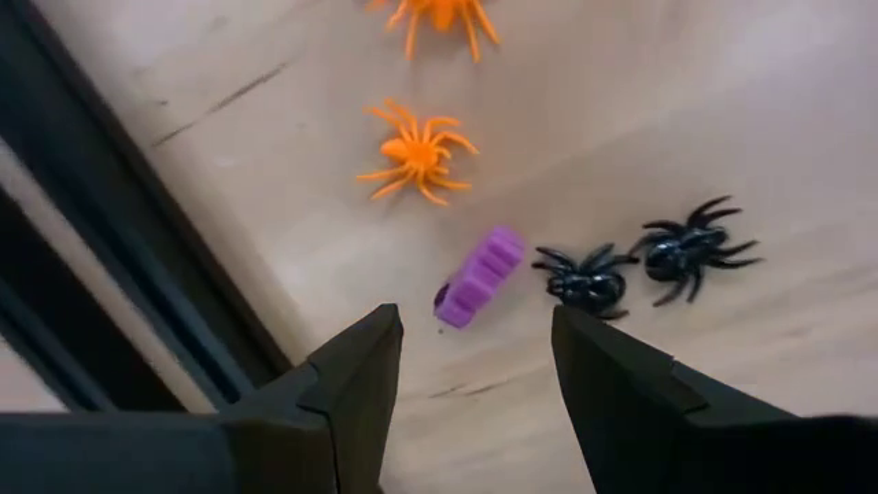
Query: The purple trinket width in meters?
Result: 0.013m
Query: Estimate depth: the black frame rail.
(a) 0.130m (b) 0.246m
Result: a
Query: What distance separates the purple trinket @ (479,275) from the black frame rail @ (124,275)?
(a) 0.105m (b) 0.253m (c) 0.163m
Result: a
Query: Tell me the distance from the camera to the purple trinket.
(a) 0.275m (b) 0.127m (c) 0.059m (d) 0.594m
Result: b
